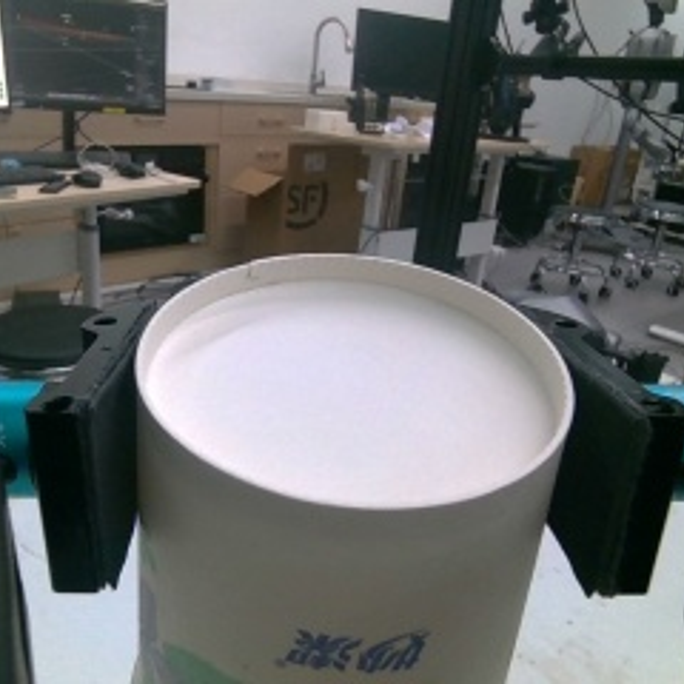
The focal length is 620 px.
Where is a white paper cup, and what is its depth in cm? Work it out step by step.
Position in the image: (351, 471)
Endpoints: (137, 467), (556, 471)
Apparent size = sqrt((556 - 137)^2 + (471 - 467)^2) = 419 px
Physical size: about 5.1 cm
Distance from the camera = focal length * physical size / apparent size = 620 * 5.1 / 419 = 7.5 cm
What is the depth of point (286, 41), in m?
3.271
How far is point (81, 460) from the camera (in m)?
0.074
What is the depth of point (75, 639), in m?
0.340
